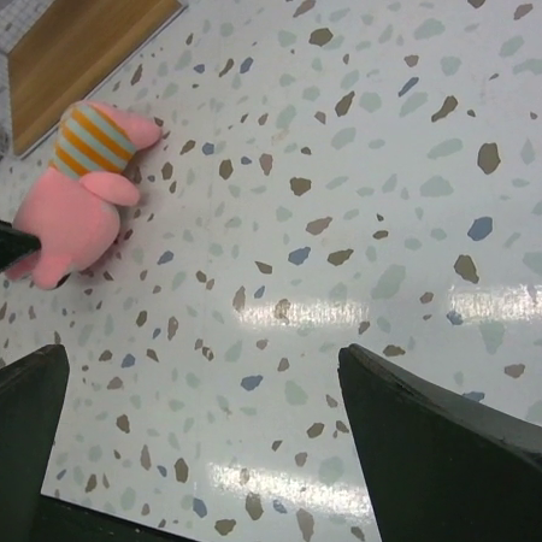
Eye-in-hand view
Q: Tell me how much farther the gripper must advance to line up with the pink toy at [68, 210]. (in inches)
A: 9.9 in
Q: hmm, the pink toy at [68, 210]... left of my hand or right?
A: left
